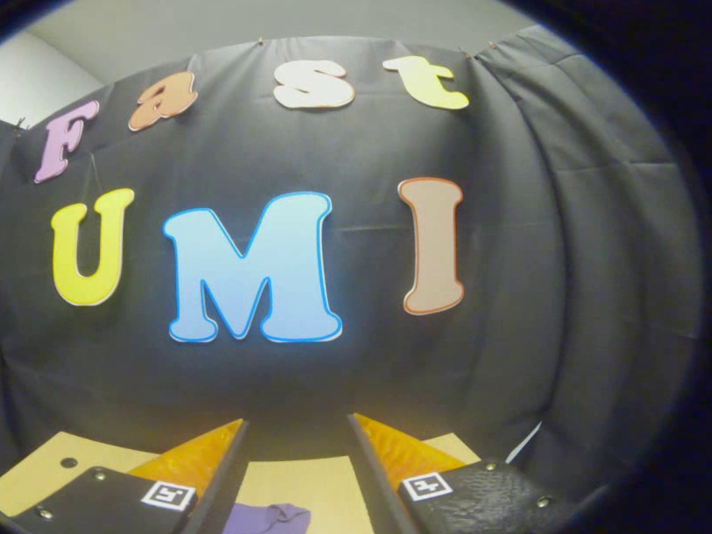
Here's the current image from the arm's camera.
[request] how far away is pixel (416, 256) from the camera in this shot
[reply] 0.600 meters
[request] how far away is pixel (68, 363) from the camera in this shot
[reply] 0.448 meters
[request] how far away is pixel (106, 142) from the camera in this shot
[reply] 0.513 meters
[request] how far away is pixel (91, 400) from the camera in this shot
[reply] 0.460 meters
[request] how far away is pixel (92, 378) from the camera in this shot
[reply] 0.469 meters
